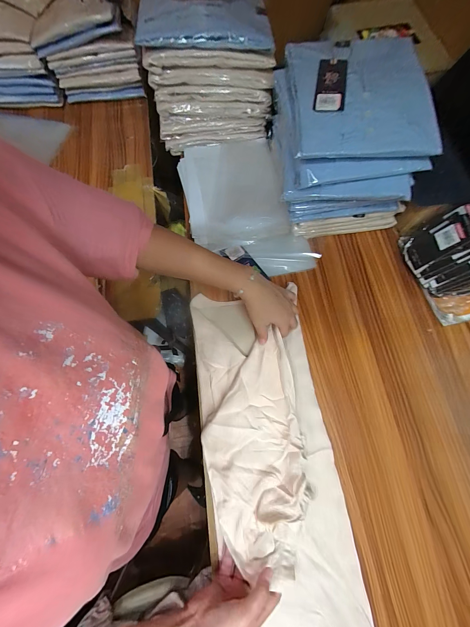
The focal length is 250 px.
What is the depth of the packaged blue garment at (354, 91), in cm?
41.4
